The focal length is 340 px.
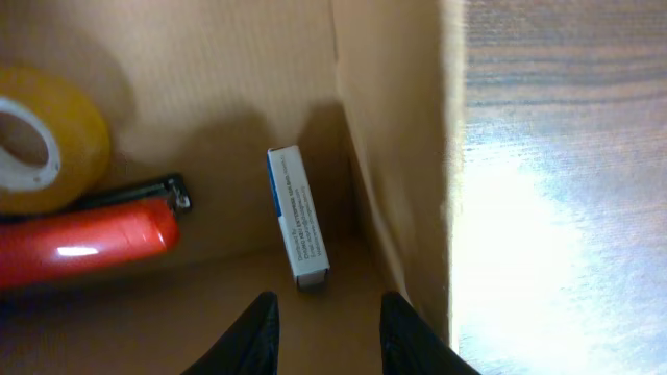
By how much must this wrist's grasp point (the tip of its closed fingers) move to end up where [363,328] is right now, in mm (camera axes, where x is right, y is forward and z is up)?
(11, 25, -16)

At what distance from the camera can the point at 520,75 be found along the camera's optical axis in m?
0.165

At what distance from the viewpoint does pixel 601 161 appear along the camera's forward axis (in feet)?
0.629

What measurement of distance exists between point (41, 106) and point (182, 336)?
101 millimetres

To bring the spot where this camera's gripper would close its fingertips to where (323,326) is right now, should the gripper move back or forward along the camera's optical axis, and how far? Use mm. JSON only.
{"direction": "forward", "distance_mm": 28}

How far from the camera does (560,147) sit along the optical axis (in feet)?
0.603

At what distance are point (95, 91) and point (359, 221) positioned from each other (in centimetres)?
12.9

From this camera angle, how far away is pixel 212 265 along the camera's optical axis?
169 millimetres

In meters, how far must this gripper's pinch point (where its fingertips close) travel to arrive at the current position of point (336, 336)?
0.029

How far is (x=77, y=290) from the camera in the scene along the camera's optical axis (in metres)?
0.161

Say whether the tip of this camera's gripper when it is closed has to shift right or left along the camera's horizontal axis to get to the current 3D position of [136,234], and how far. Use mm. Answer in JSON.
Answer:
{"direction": "left", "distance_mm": 71}

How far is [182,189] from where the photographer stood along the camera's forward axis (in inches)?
6.05

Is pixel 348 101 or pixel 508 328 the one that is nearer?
pixel 348 101

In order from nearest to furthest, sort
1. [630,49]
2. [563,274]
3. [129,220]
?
[129,220], [630,49], [563,274]

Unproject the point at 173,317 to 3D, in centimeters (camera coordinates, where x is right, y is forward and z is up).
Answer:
(-6.6, 13.8, -5.3)

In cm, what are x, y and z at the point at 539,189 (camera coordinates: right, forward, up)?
(11.7, 19.2, 0.0)

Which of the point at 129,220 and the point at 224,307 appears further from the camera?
the point at 224,307

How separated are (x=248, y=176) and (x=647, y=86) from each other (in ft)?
0.702

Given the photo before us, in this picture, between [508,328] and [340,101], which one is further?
[508,328]

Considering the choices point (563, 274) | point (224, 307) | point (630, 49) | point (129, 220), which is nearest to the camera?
point (129, 220)

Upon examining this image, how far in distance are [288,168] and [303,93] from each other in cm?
3.8

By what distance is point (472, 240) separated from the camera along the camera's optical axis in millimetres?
198

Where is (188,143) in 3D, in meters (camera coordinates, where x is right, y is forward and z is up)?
(-0.065, 0.152, 0.020)

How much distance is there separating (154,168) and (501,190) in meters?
0.179

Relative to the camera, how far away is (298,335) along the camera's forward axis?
121 mm

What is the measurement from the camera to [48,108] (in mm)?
127

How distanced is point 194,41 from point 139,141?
0.164 ft
